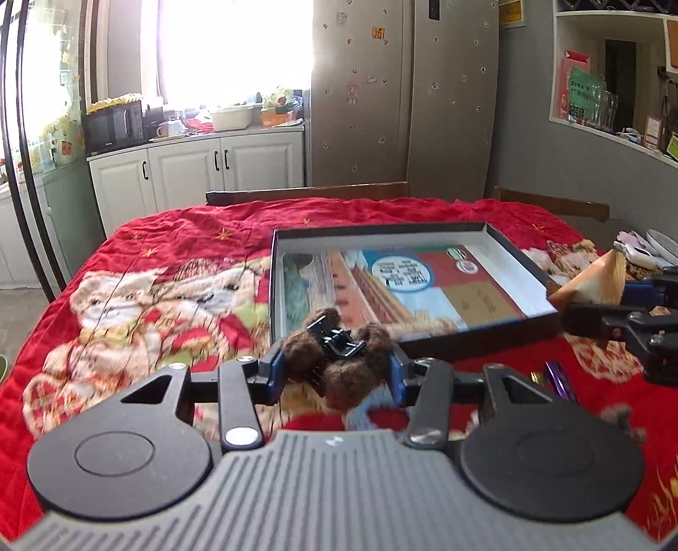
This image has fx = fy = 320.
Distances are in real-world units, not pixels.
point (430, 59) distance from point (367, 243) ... 1.225 metres
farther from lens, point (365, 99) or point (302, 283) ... Point (365, 99)
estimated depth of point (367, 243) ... 0.434 metres
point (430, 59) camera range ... 1.155 metres
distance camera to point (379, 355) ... 0.131 metres
